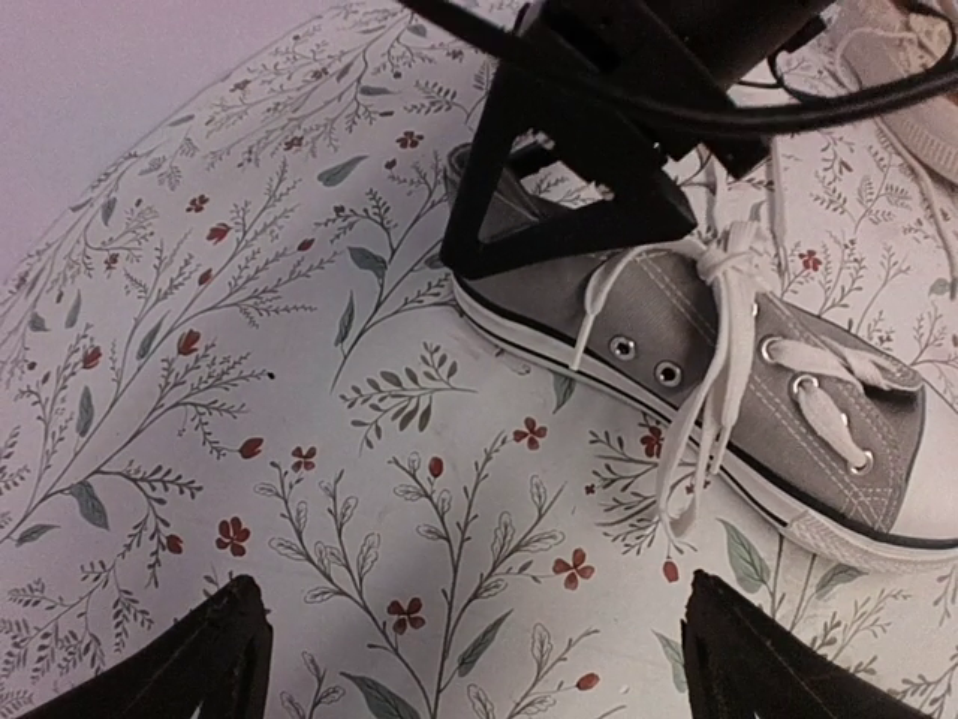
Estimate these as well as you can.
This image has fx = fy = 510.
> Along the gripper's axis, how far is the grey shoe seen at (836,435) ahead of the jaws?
4.6 centimetres
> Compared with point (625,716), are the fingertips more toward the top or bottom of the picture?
Top
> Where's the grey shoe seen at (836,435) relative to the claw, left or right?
Right
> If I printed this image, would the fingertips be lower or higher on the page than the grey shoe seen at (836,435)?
Lower
